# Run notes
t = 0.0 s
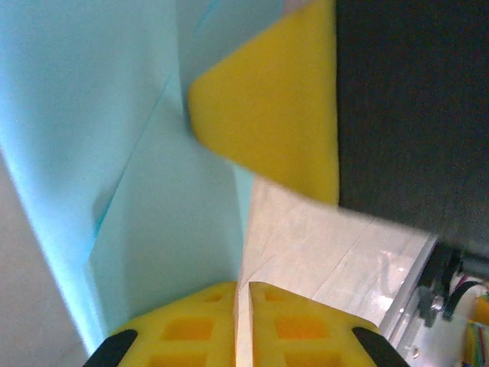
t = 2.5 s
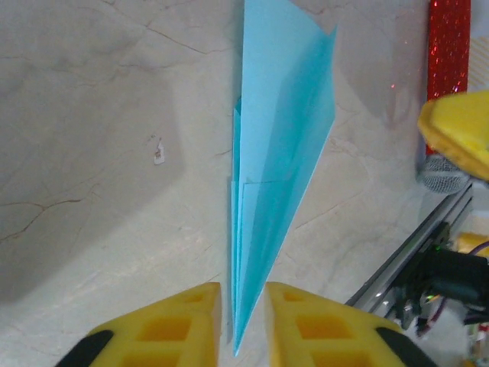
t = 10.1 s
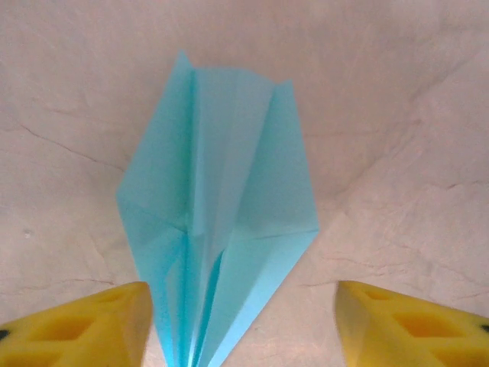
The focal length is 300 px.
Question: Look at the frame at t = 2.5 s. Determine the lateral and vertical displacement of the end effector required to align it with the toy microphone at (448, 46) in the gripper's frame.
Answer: 23.8 cm right, then 6.6 cm up

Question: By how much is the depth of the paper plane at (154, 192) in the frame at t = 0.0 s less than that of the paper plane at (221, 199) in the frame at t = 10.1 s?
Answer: 11.6 cm

